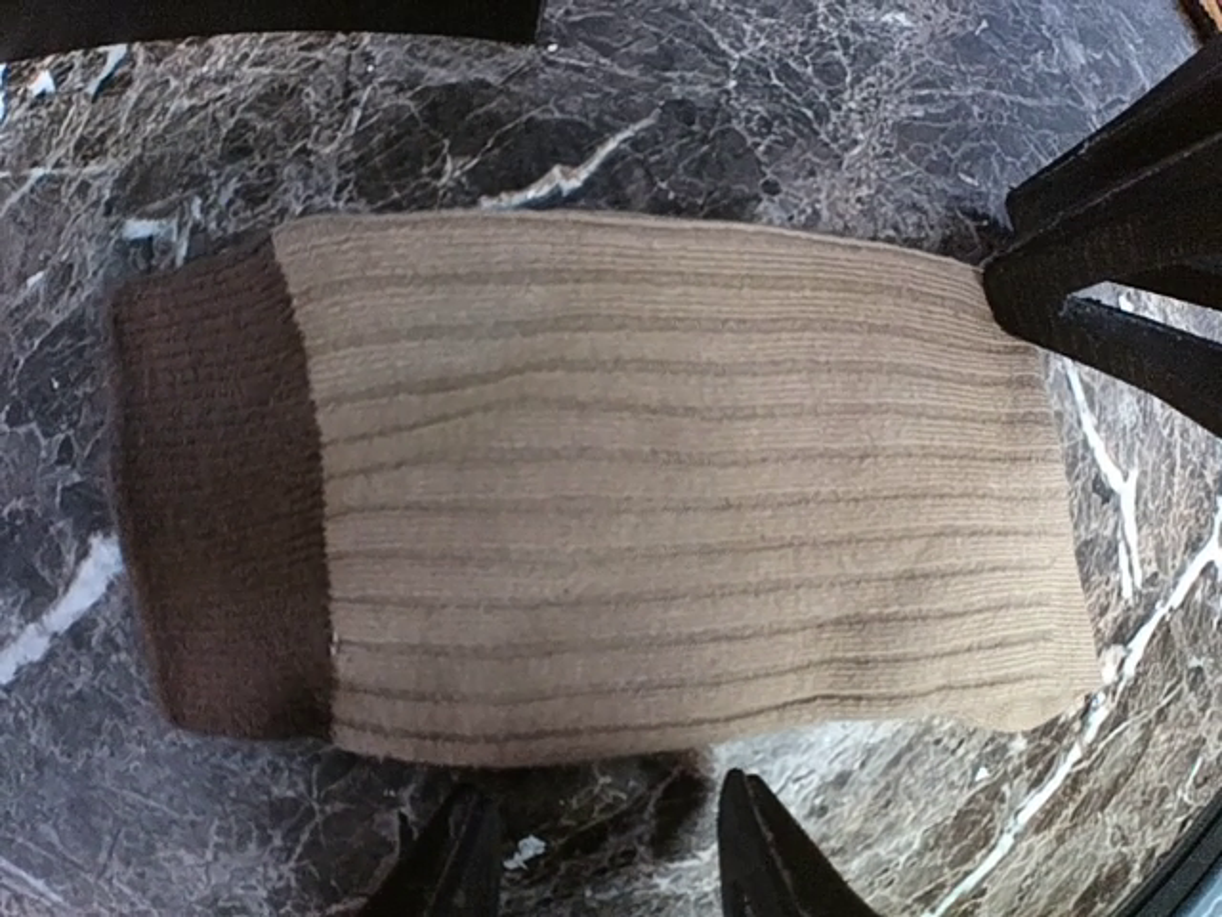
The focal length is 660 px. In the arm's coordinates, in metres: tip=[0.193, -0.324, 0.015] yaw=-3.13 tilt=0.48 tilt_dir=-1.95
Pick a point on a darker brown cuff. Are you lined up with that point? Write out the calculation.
Darker brown cuff: at (218, 463)
Where the gripper would land: (598, 780)
Offset right in the image ≈ -0.058 m
Offset up in the image ≈ 0.052 m
Image right, in the arm's axes = (cos(yaw), sin(yaw)) = (cos(-3.13), sin(-3.13)) = (-1.000, -0.012)
Image up, in the arm's axes = (-sin(yaw), cos(yaw)) = (0.012, -1.000)
Move = offset right · image right + offset up · image up = -0.058 · (-1.000, -0.012) + 0.052 · (0.012, -1.000) = (0.059, -0.051) m
Target = tip + move = (0.193, -0.324) + (0.059, -0.051) = (0.252, -0.375) m
Length of the move = √(0.059² + (-0.051)²) = 0.078 m
Lined up (within 0.02 m)? 0.078 ≥ 0.02, so no
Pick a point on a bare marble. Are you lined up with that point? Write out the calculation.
Bare marble: at (867, 119)
Where the gripper would land: (598, 780)
Offset right in the image ≈ 0.054 m
Offset up in the image ≈ 0.118 m
Image right, in the arm's axes = (cos(yaw), sin(yaw)) = (cos(-3.13), sin(-3.13)) = (-1.000, -0.012)
Image up, in the arm's axes = (-sin(yaw), cos(yaw)) = (0.012, -1.000)
Move = offset right · image right + offset up · image up = 0.054 · (-1.000, -0.012) + 0.118 · (0.012, -1.000) = (-0.053, -0.119) m
Target = tip + move = (0.193, -0.324) + (-0.053, -0.119) = (0.140, -0.443) m
Length of the move = √((-0.053)² + (-0.119)²) = 0.130 m
Lined up (within 0.02 m)? 0.130 ≥ 0.02, so no
